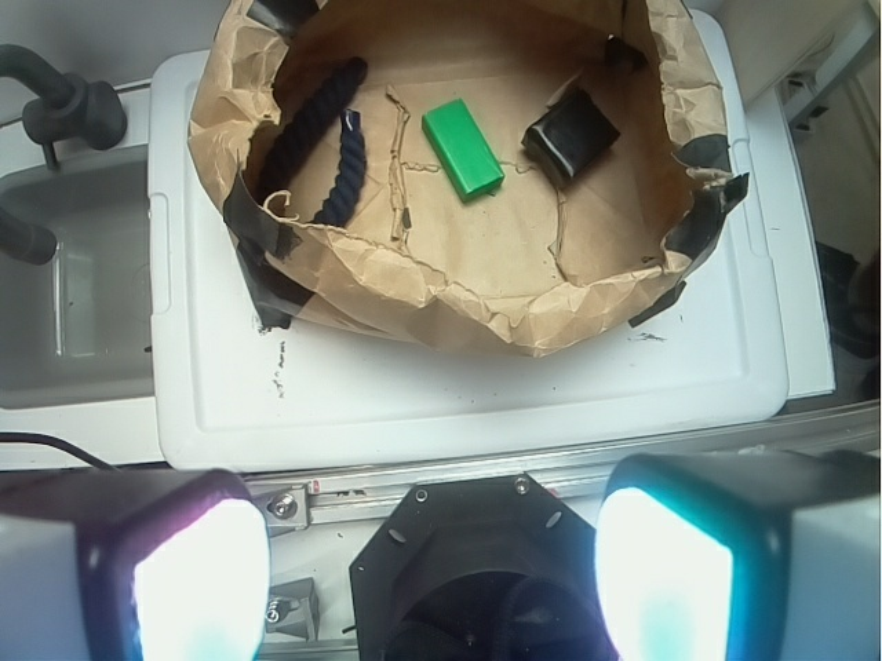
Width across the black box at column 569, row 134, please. 49 mm
